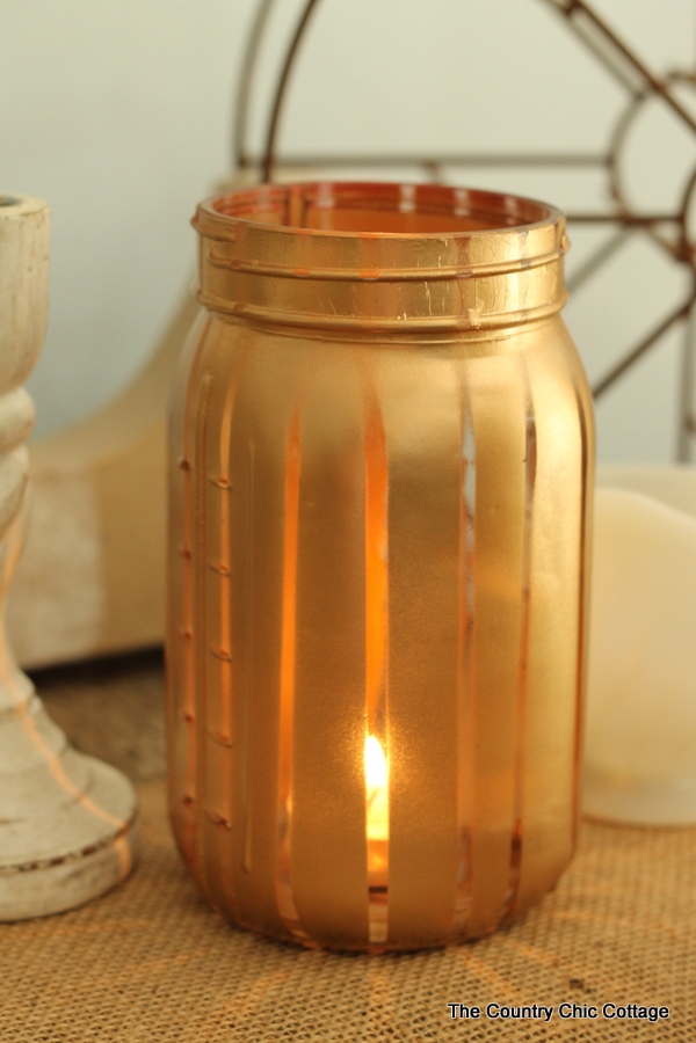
Distance of the gold painted mason jar seen at (376, 566) from the lens?
456 mm.
Depth of the jar rim seen at (381, 254) from the viewer?
Somewhere near 447 mm.
What distance is the spot at pixel (530, 785) from the camera at?
Around 483 mm.
